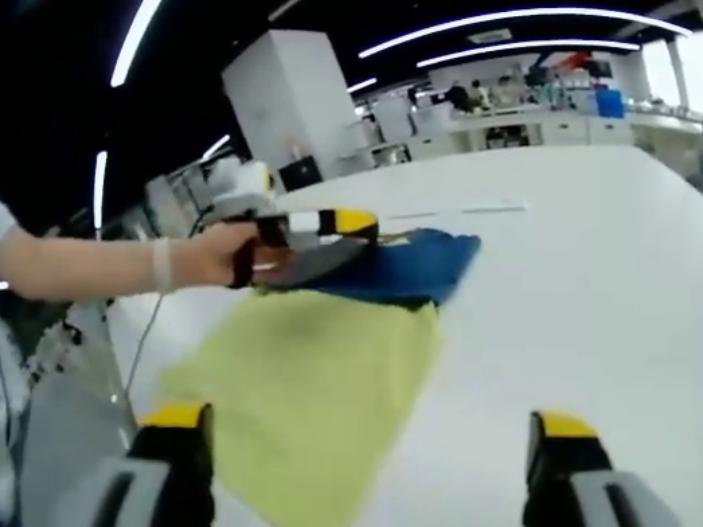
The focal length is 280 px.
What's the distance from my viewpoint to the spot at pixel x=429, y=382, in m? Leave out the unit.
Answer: 0.210
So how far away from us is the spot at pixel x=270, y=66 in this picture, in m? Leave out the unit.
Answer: 2.369
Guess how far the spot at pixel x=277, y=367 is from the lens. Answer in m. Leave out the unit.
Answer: 0.290
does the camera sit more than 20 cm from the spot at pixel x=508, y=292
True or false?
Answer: True
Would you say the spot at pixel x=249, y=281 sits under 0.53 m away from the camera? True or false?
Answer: True
